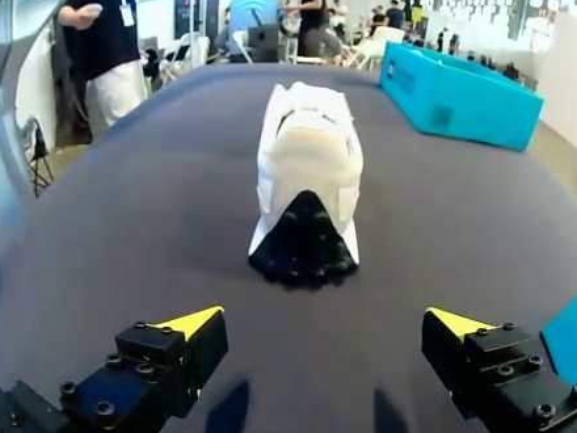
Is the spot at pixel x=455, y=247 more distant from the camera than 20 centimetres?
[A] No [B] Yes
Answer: B
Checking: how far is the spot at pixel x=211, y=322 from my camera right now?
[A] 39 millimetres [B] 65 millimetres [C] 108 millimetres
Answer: C
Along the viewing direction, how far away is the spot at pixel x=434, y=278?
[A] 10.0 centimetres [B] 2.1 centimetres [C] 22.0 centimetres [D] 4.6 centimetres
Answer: C
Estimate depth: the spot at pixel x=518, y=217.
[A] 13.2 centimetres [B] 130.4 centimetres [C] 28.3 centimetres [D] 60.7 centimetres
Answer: C
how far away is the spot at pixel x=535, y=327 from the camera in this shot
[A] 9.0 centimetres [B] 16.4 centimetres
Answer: B
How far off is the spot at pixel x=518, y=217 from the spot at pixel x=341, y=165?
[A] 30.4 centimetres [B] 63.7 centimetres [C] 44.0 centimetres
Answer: A
